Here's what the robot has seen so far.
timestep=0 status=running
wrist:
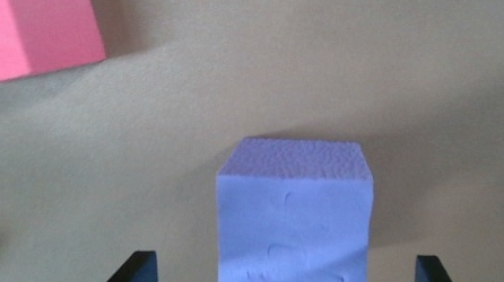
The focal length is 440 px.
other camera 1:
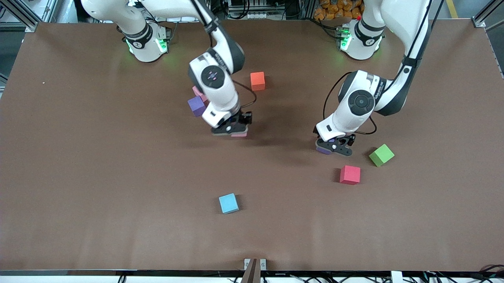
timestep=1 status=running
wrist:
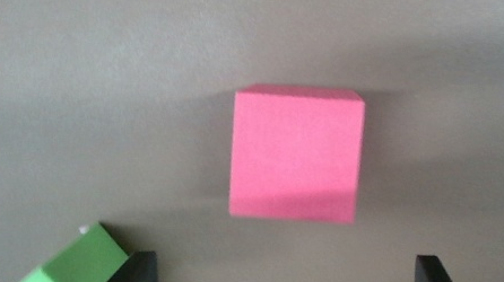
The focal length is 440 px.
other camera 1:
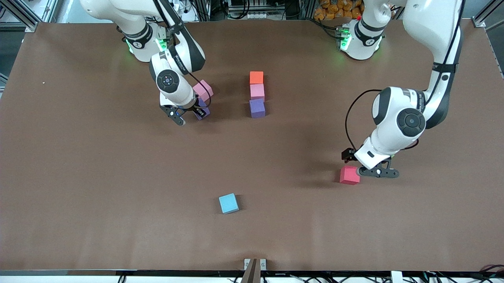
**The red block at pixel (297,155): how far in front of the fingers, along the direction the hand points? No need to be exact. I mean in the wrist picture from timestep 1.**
5 centimeters or so.

